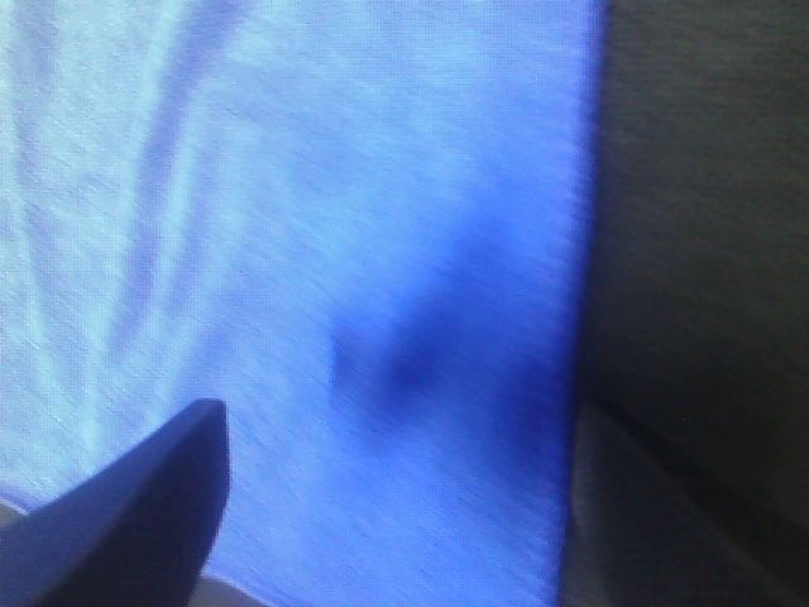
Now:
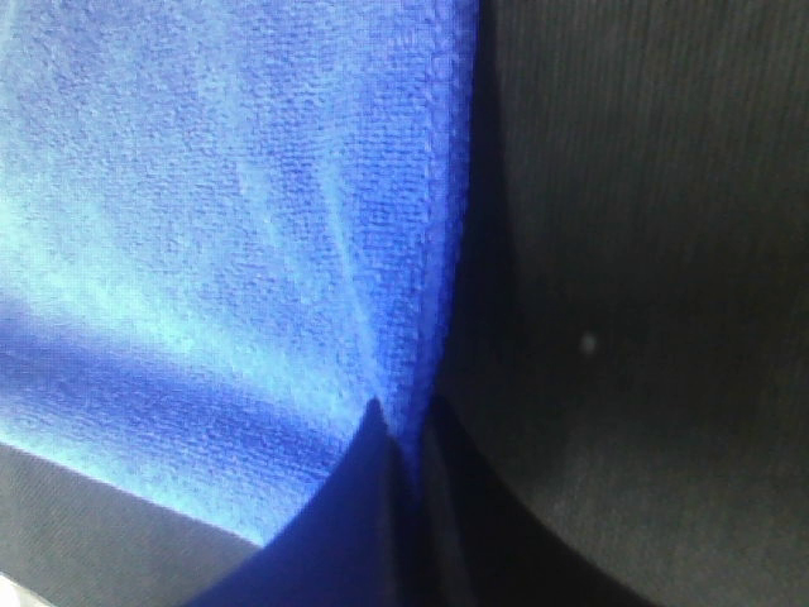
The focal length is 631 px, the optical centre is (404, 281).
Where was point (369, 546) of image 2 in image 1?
on the gripper
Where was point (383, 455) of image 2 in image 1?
on the gripper
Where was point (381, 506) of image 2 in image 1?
on the gripper
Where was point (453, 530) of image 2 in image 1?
on the gripper
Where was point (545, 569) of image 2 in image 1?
on the gripper
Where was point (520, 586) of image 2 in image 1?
on the gripper
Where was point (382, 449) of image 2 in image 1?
on the gripper
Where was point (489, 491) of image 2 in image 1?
on the gripper
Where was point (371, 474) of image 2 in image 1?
on the gripper
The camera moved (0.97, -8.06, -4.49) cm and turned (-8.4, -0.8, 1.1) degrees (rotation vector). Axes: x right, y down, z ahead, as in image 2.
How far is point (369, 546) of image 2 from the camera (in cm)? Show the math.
Match in image 1: it moves with the camera, so can't triangulate
Estimated depth ~ 7.1 cm
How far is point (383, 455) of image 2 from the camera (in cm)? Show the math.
Match in image 1: it moves with the camera, so can't triangulate
Estimated depth ~ 9.3 cm
